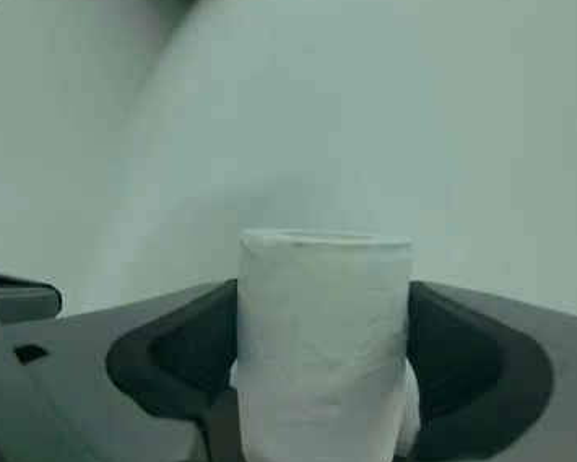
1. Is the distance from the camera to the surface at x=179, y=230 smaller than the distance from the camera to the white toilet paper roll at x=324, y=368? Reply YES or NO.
NO.
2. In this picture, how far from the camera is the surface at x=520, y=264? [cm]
It's about 10.4 cm away.
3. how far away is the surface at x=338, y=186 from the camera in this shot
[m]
The camera is 0.189 m from the surface at x=338, y=186.
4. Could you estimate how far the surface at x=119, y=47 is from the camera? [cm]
Somewhere near 94.6 cm.
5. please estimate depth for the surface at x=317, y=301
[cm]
I'd say 7.9 cm.
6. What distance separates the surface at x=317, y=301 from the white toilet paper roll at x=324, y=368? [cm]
I get 2.6 cm.
